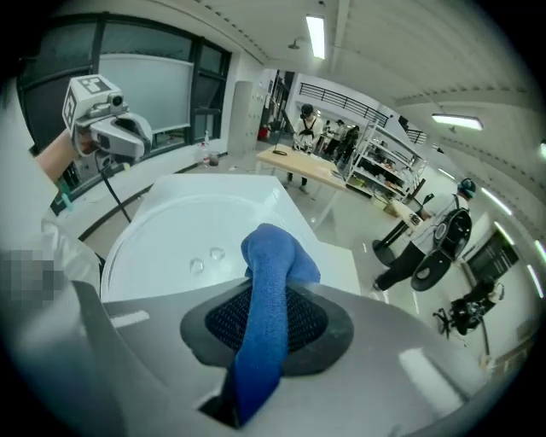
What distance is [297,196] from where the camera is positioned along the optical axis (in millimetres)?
2252

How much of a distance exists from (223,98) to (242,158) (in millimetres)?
1515

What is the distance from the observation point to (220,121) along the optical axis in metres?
2.590

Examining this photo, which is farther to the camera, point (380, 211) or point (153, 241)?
point (380, 211)

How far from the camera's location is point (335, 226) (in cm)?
188.7

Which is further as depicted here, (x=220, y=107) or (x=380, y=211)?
(x=380, y=211)

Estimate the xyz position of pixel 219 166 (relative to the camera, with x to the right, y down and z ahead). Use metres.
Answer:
(-1.103, -0.987, 2.484)

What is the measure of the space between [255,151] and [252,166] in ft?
3.458

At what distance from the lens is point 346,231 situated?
1862 mm

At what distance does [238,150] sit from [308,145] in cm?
188.2

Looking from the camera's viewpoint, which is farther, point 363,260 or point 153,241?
point 363,260

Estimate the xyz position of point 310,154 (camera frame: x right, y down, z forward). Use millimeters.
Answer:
(604, -927, 1862)

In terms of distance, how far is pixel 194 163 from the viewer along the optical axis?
2.266 metres

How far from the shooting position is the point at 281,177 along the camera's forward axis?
105.23 inches

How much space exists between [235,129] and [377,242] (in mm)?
3700

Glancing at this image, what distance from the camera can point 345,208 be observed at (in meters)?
2.371

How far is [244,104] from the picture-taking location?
2245 mm

